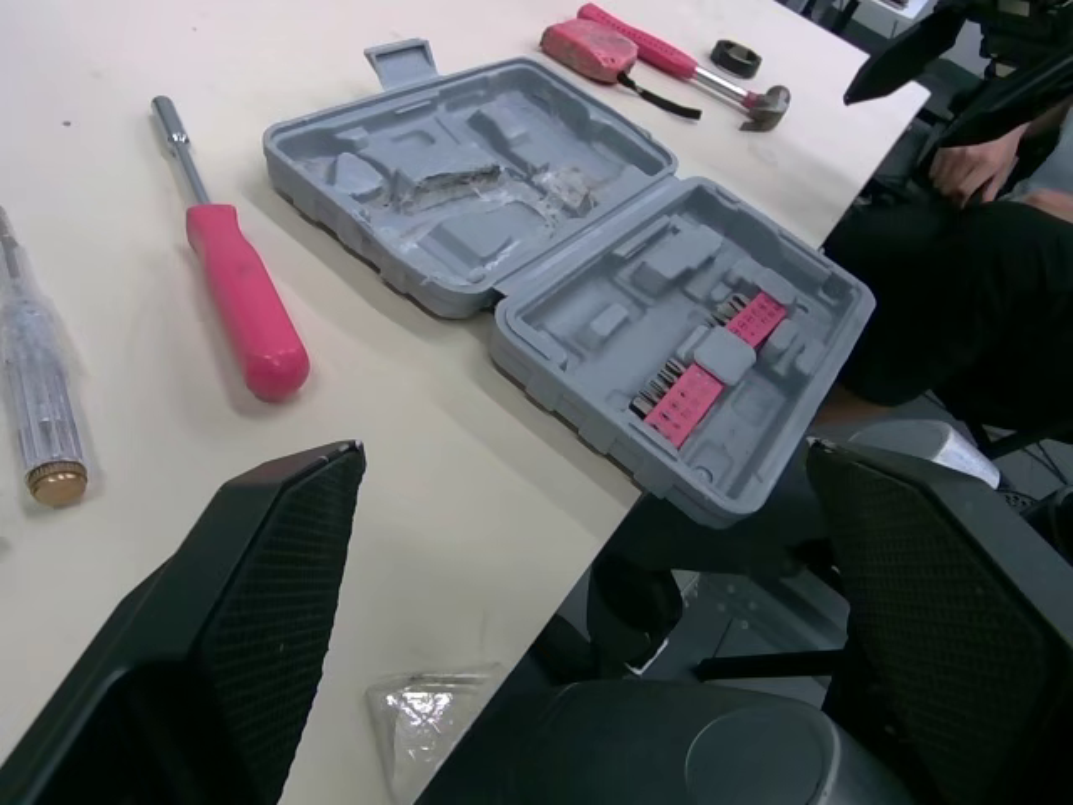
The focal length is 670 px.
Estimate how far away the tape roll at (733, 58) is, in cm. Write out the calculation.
Real span ≈ 4.1 cm
Endpoints: (715, 49), (757, 70)
Span in pixels = √((757 - 715)² + (70 - 49)²) = 47 px
Depth = focal length · real span / span in pixels = 670 · 4.1 / 47 = 58.4 cm
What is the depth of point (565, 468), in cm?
24.4
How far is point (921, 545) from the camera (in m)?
0.073
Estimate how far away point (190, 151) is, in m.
0.289
